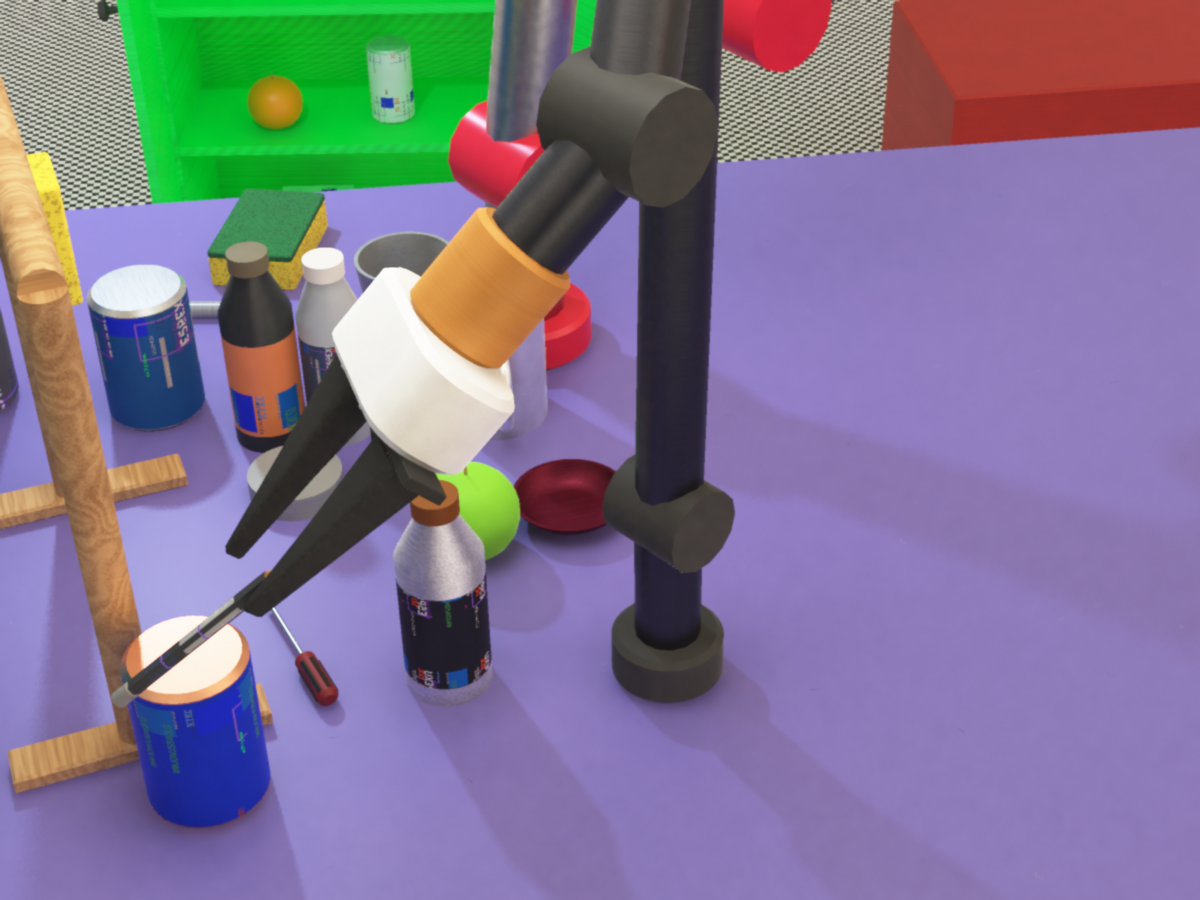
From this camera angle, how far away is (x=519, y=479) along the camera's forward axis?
4.495 feet

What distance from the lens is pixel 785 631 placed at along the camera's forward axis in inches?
49.60

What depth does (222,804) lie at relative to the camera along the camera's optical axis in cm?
111.4

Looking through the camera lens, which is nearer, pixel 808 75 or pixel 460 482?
pixel 460 482

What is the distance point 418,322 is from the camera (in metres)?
0.852

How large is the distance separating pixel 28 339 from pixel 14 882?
32.7 cm

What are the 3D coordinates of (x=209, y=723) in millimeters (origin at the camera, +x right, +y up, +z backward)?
(-223, -156, -1075)

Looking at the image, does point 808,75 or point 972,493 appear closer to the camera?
point 972,493

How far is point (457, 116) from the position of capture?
9.654 feet

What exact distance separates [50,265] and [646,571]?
1.315 feet

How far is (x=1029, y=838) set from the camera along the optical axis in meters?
1.110

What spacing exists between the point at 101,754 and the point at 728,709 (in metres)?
0.392

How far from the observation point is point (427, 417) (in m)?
0.836

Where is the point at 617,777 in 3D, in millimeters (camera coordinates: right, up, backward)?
(11, -201, -1155)

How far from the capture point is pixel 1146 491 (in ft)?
4.516

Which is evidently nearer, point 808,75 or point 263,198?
point 263,198

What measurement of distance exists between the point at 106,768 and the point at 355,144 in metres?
1.832
